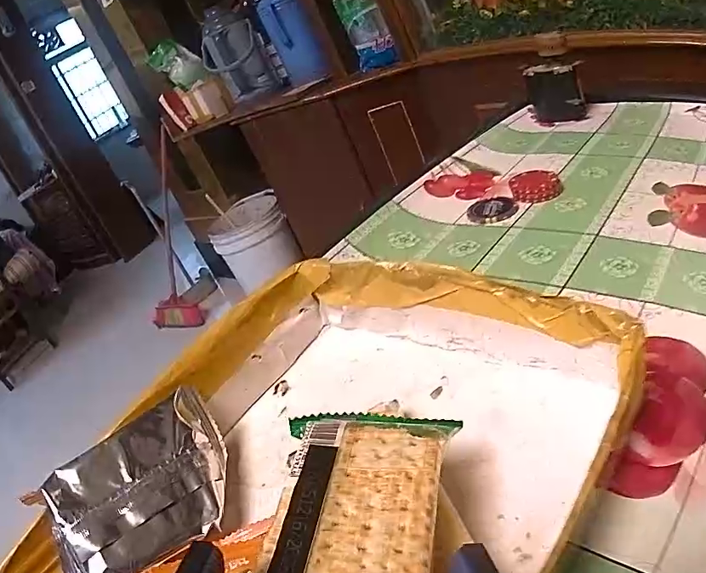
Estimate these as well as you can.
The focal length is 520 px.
camera range to the point at (x=261, y=557): 12.1 centimetres.
z offset the point at (x=290, y=227) from the point at (x=285, y=514): 180.7 centimetres.
sensor-to-point at (x=273, y=391) distance: 27.0 centimetres.
camera distance difference the point at (x=137, y=65) vs the point at (x=605, y=249): 159.4 centimetres.
depth reading for the point at (x=674, y=363): 19.4 centimetres.
the point at (x=261, y=557)–the point at (x=273, y=391) distance: 15.1 centimetres.
